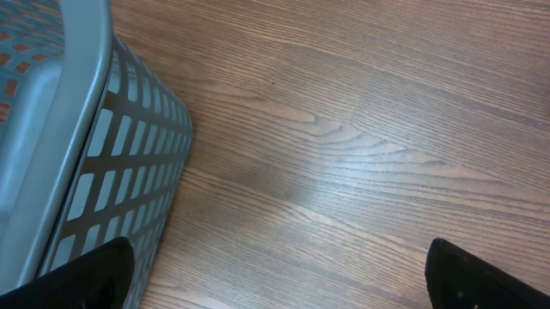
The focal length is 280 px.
I need to move sideways to line up with the grey slatted basket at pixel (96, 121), and the move is 9 centimeters to the left.
The fingertips would draw even with the grey slatted basket after a forward move of 6 centimeters.
